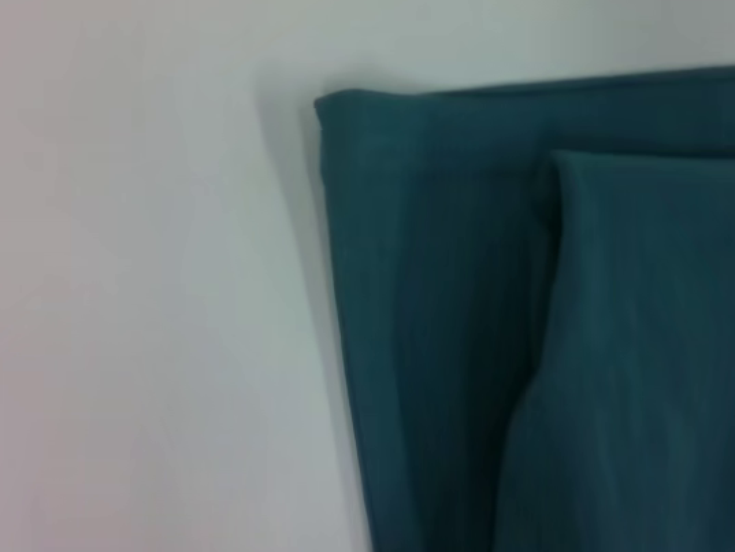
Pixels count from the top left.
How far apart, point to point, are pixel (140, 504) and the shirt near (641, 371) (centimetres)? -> 11.9 centimetres
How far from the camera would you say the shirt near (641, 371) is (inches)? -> 7.7 inches
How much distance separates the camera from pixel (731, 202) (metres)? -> 0.217 metres
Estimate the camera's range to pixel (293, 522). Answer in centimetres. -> 19.5 centimetres
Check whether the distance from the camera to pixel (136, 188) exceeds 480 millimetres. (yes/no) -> no
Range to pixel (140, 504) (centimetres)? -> 18.8 centimetres
